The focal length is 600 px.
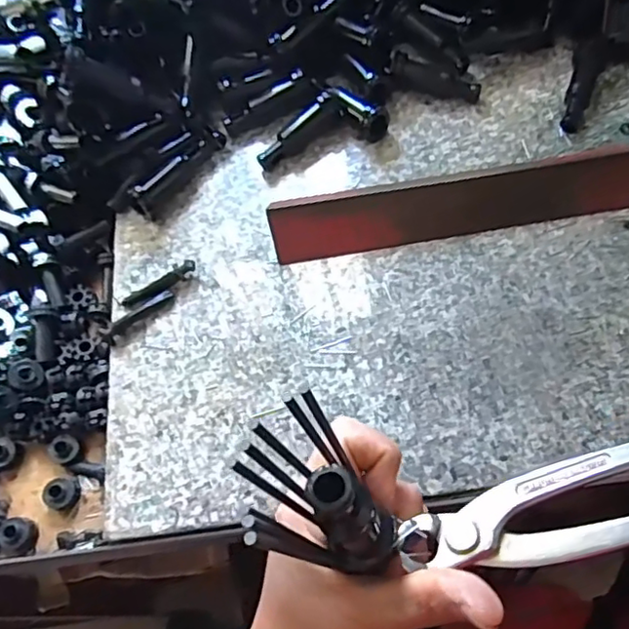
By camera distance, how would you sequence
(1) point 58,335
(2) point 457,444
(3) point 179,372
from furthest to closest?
1. (1) point 58,335
2. (3) point 179,372
3. (2) point 457,444

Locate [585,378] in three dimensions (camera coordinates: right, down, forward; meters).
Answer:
(0.168, 0.040, 0.341)

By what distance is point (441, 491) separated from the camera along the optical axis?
1.069 feet

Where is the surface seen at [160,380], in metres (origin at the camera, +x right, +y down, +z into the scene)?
(-0.091, 0.045, 0.392)

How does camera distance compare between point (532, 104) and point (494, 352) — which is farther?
point (532, 104)

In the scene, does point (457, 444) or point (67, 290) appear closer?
point (457, 444)

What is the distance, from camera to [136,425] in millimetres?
381

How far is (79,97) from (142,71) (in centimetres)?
6.2

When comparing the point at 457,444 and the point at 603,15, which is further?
the point at 603,15

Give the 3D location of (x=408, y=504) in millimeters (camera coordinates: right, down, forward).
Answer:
(40, 80, 236)

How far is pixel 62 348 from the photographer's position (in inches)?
17.00

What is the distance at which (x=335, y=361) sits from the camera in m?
0.376

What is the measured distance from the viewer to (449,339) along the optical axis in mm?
369

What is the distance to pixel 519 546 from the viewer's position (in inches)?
8.11

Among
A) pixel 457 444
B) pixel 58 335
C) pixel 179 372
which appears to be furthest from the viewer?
pixel 58 335

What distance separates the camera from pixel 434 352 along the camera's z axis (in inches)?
14.44

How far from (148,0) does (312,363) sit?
274 mm

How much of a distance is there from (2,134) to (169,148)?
0.103 m

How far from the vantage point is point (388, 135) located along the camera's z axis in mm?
447

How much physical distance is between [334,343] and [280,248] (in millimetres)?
77

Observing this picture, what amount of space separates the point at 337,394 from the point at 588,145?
0.842ft

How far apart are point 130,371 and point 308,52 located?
0.867 ft

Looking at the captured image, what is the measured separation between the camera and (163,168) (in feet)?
1.454
